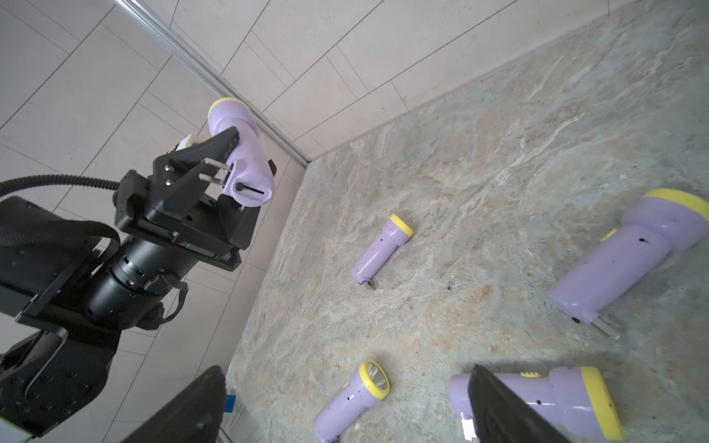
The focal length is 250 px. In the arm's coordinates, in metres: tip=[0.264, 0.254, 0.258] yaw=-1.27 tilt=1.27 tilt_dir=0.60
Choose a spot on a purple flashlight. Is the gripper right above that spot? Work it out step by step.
Purple flashlight: at (397, 233)
Spot straight below the gripper: (520, 425)
Offset right in the image ≈ -0.075 m
Offset up in the image ≈ 0.236 m
Image right, in the arm's axes = (cos(yaw), sin(yaw)) = (cos(-1.27), sin(-1.27)) = (0.296, -0.955)
Image up, in the arm's axes = (-sin(yaw), cos(yaw)) = (0.955, 0.296)
Move = offset right * image right + offset up * image up = -0.075 * (0.296, -0.955) + 0.236 * (0.955, 0.296) = (0.203, 0.141) m
New position = tip + move = (0.264, 0.254) + (0.203, 0.141) = (0.467, 0.395) m
Length of the move = sqrt(0.203^2 + 0.141^2) = 0.247 m
Lined up (within 0.02 m)? 0.247 >= 0.02, so no
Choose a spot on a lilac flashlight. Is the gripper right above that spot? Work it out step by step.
Lilac flashlight: at (365, 390)
Spot straight below the gripper: (520, 425)
Offset right in the image ≈ -0.152 m
Offset up in the image ≈ 0.038 m
Image right, in the arm's axes = (cos(yaw), sin(yaw)) = (cos(-1.27), sin(-1.27)) = (0.296, -0.955)
Image up, in the arm's axes = (-sin(yaw), cos(yaw)) = (0.955, 0.296)
Move = offset right * image right + offset up * image up = -0.152 * (0.296, -0.955) + 0.038 * (0.955, 0.296) = (-0.009, 0.156) m
New position = tip + move = (0.264, 0.254) + (-0.009, 0.156) = (0.255, 0.410) m
Length of the move = sqrt((-0.009)^2 + 0.156^2) = 0.156 m
Lined up (within 0.02 m)? 0.156 >= 0.02, so no
